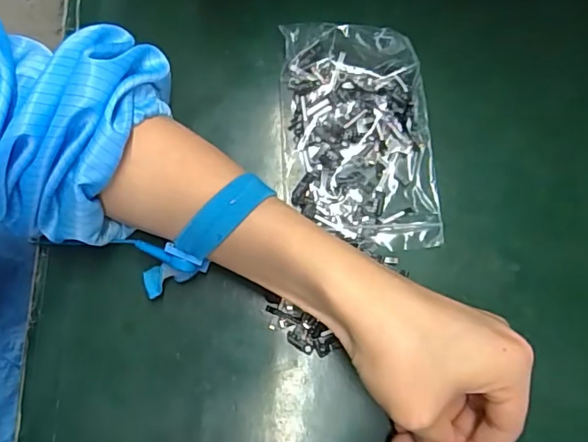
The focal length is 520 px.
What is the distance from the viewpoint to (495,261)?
33.5 centimetres

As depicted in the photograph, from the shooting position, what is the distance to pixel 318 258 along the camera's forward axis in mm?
252

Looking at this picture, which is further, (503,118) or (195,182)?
(503,118)

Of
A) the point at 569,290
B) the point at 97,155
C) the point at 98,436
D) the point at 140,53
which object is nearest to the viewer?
the point at 97,155

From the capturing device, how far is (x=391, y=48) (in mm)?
339

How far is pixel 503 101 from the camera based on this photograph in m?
0.355

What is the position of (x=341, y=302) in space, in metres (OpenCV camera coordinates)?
(0.022, 0.039, 0.247)

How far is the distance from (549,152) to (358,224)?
0.139 m

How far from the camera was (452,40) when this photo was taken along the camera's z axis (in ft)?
1.165

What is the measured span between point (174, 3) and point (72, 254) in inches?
7.43

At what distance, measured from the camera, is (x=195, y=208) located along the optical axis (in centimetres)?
26.2

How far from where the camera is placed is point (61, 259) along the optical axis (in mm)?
318

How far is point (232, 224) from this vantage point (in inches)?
10.18

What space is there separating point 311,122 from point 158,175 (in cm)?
11.8

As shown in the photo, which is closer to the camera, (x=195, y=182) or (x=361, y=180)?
(x=195, y=182)

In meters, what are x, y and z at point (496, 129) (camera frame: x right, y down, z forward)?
(0.134, -0.060, 0.353)

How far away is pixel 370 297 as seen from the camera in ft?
0.808

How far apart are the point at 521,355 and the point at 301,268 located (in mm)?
113

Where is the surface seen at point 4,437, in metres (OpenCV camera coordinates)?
(-0.170, 0.126, 0.290)

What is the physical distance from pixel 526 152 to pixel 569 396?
0.503 ft

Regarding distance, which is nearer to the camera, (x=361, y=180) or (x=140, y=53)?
(x=140, y=53)

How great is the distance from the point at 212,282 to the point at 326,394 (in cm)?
9.8

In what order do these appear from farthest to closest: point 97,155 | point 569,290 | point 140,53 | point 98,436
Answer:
point 569,290 > point 98,436 > point 140,53 > point 97,155
